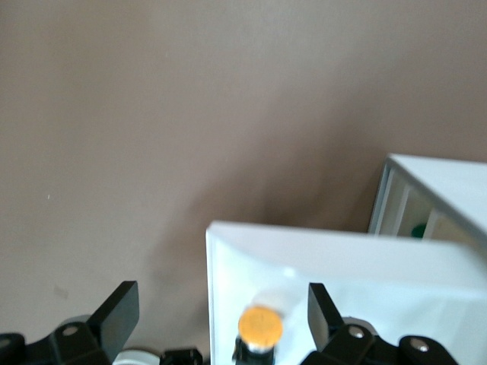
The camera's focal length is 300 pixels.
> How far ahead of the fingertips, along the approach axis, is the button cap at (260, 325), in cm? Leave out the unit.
8.2
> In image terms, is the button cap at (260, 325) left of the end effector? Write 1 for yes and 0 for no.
0
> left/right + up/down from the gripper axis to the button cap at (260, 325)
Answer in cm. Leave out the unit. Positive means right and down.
2.5, 7.3
